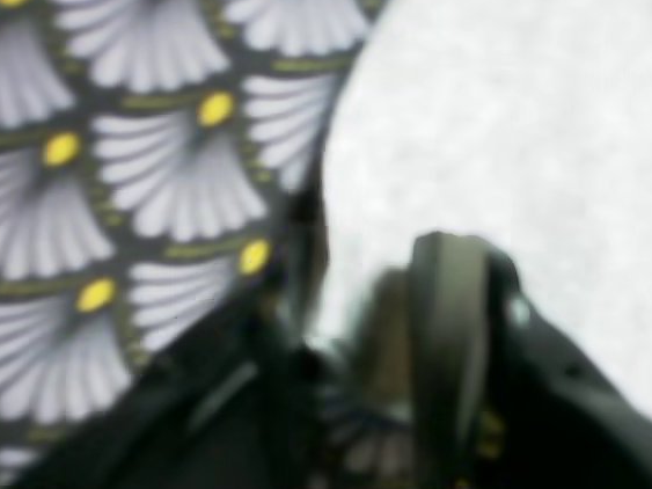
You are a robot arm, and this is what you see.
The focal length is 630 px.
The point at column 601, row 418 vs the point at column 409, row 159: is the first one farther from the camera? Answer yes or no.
no
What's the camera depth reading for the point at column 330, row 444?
roughly 11.1 cm
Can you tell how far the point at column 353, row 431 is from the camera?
roughly 11.1 cm
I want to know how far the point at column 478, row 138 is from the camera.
roughly 12.1 cm
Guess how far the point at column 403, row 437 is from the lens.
roughly 11.2 cm
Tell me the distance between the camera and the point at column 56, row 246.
roughly 11.0 cm
